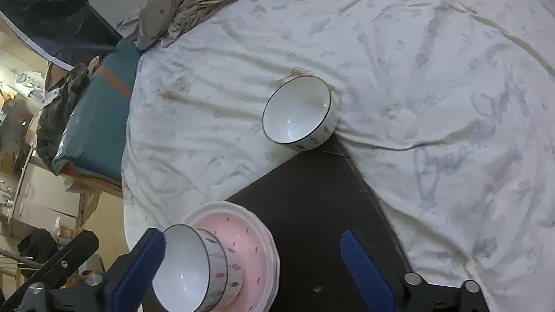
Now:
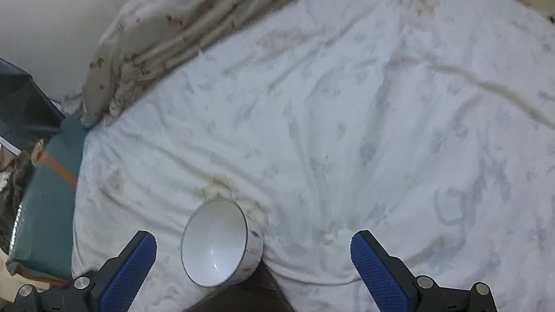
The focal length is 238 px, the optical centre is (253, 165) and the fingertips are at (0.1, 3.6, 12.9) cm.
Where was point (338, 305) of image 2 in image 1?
[400, 166]
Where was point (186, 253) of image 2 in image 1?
[268, 120]
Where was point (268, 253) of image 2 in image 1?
[340, 125]
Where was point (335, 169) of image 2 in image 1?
[397, 68]
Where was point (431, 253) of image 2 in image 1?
[471, 132]
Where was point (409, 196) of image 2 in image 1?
[453, 92]
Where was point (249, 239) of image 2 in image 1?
[332, 104]
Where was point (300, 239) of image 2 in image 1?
[370, 112]
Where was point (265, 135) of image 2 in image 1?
[338, 42]
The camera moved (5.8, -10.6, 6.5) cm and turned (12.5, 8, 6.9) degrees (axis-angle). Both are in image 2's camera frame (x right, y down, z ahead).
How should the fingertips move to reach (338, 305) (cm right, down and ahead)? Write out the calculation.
Same point in image 1: (400, 166)
Lens distortion: too large to triangulate
Depth by eye ~ 20.2 cm
Right of the camera ~ 8.8 cm
Down from the camera ~ 14.4 cm
From the fingertips = (right, down, depth) - fingertips = (8.8, 14.4, 20.2) - (0.1, 3.6, 12.9) = (8.7, 10.8, 7.3) cm
Between the fingers? no
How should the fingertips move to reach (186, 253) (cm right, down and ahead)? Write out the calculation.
Same point in image 1: (268, 120)
Lens distortion: too large to triangulate
Depth by eye ~ 29.8 cm
Right of the camera ~ -9.0 cm
Down from the camera ~ 11.9 cm
From the fingertips = (right, down, depth) - fingertips = (-9.0, 11.9, 29.8) - (0.1, 3.6, 12.9) = (-9.1, 8.3, 16.9) cm
Between the fingers? no
